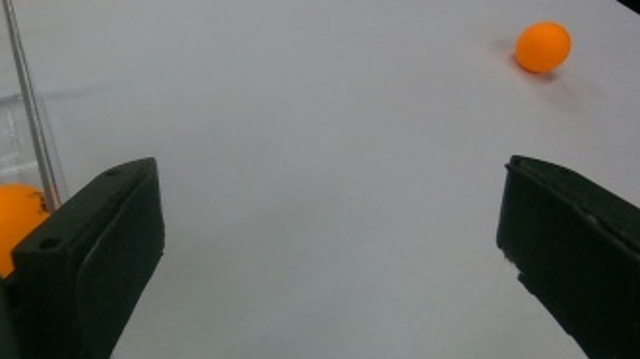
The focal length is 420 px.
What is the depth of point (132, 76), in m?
0.270
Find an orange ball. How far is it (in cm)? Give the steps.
Pixel: (544, 41)
Edge pixels: (544, 22), (544, 72)
Size in pixels = 72 - 22 = 50 px
Actual size ≈ 4.0 cm
Depth = focal length · actual size / size in pixels = 420 · 4.0 / 50 = 33.6 cm
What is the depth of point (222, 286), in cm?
19.4
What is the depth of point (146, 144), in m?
0.238
